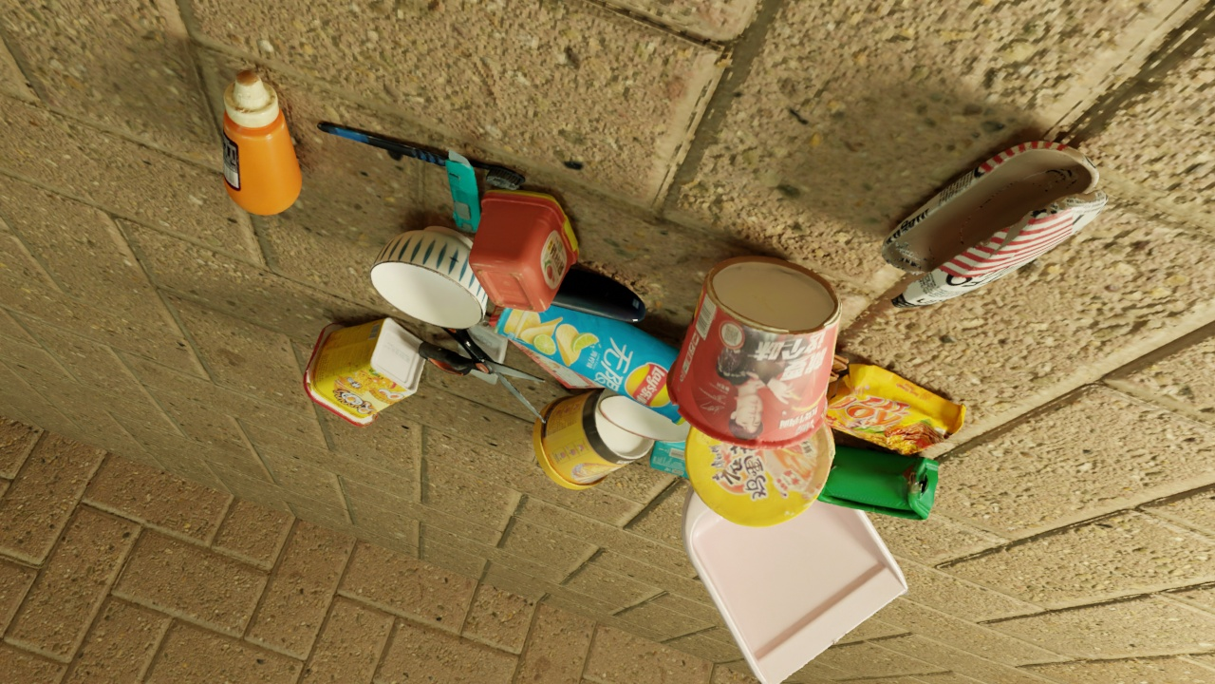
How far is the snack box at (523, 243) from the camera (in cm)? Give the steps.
Edges: (523, 190), (523, 310)
Real span across the line of sight ≈ 10.5 cm
Apparent span = 310 - 190 = 120 px
Focal length ≈ 870 px
Depth = focal length × real span / apparent span = 870 × 10.5 / 120 = 76.1 cm
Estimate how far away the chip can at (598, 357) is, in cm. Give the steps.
Edges: (497, 323), (667, 377)
Real span across the line of sight ≈ 17.7 cm
Apparent span = √((667 - 497)² + (377 - 323)²) = 178 px
Depth = focal length × real span / apparent span = 870 × 17.7 / 178 = 86.5 cm
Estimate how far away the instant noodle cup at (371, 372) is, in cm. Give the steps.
Edges: (304, 371), (422, 371)
Real span across the line of sight ≈ 15.0 cm
Apparent span = 422 - 304 = 118 px
Depth = focal length × real span / apparent span = 870 × 15.0 / 118 = 110.6 cm
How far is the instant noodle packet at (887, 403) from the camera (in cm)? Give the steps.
Edges: (829, 385), (956, 432)
Real span across the line of sight ≈ 13.3 cm
Apparent span = √((956 - 829)² + (432 - 385)²) = 135 px
Depth = focal length × real span / apparent span = 870 × 13.3 / 135 = 85.7 cm
